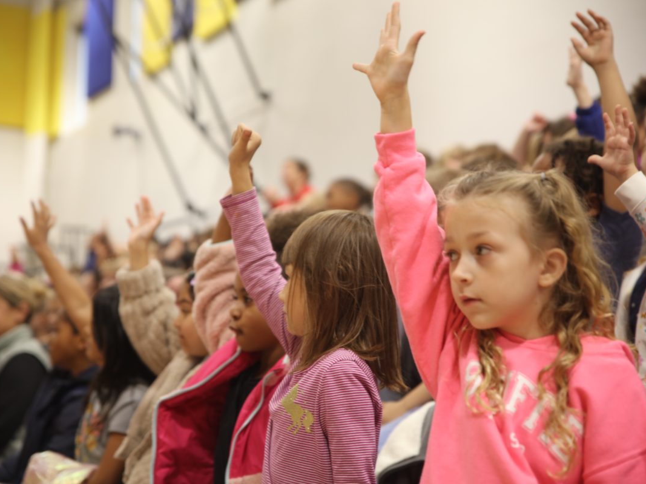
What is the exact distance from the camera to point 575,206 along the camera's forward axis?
1.31 meters

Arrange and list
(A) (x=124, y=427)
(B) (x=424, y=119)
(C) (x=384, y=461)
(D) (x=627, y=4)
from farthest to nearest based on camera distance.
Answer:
(B) (x=424, y=119), (D) (x=627, y=4), (A) (x=124, y=427), (C) (x=384, y=461)

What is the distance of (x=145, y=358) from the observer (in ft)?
8.12

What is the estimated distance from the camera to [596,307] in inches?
50.3

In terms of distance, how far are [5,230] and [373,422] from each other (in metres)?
12.4

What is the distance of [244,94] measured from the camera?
23.3ft

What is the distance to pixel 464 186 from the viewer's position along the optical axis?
134 centimetres

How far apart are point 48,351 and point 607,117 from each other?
3036 millimetres

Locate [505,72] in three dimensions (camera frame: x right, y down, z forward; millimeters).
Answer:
(994, -921, 4200)

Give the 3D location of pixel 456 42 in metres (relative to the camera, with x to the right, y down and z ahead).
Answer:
(0.79, -1.18, 4.55)

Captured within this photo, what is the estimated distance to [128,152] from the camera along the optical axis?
9727 millimetres

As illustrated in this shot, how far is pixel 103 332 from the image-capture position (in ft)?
8.24

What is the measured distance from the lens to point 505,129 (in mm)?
4176

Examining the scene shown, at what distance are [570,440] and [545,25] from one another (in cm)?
319

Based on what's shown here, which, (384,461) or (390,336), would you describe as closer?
(390,336)

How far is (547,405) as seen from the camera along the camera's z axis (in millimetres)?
1197

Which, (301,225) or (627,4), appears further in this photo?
(627,4)

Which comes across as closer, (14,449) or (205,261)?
(205,261)

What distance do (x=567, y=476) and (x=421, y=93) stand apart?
388 cm

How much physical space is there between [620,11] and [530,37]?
590mm

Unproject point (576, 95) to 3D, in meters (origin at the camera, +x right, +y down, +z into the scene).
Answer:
(0.79, -0.46, 2.41)

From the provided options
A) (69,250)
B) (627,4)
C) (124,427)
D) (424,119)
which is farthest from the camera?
(69,250)

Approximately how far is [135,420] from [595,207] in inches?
55.8
